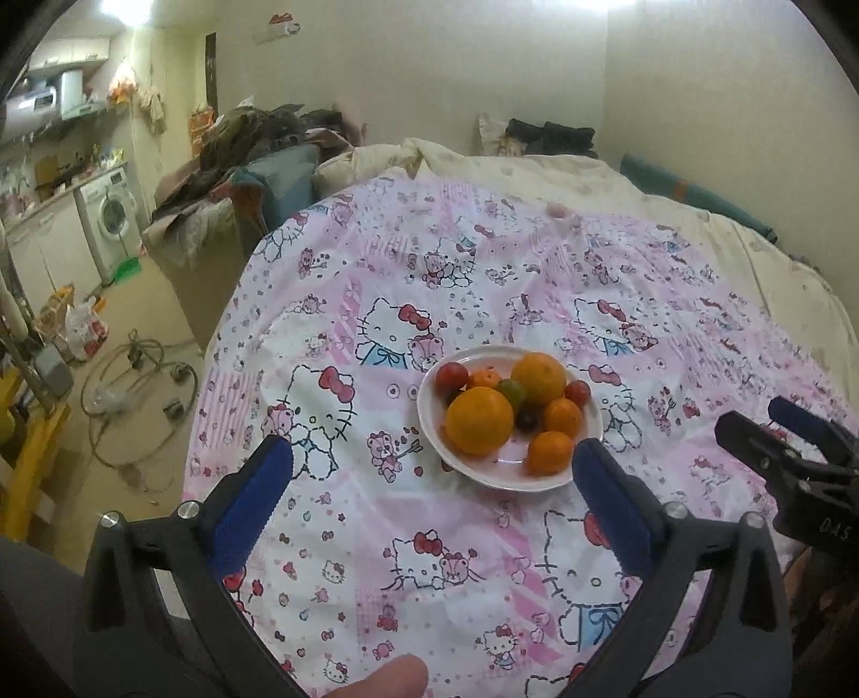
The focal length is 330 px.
The estimated width of the big orange at pixel <478, 420> is 63 mm.
Of the pink cartoon-cat bedsheet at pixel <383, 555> and the big orange at pixel <478, 420>, the camera is farther from the big orange.
